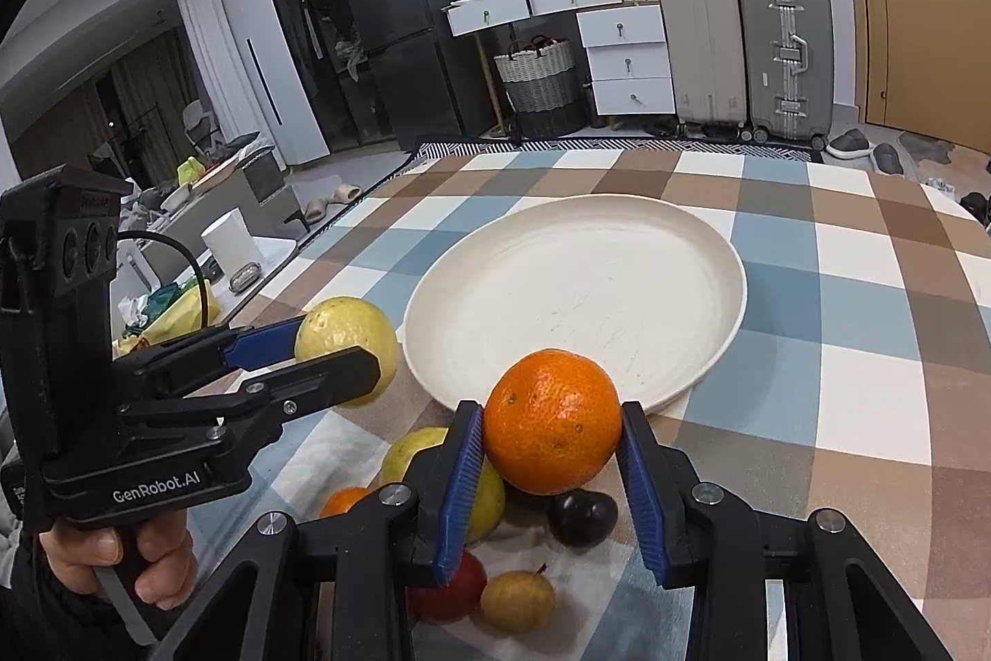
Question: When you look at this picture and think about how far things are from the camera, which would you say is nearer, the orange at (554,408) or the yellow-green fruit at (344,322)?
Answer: The orange is closest.

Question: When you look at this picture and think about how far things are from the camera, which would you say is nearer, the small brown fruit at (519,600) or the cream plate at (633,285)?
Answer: The small brown fruit is closest.

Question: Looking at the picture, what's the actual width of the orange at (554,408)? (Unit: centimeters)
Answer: 3.6 centimeters wide.

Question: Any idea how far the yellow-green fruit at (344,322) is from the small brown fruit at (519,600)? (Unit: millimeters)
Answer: Around 122 millimeters, point to point.

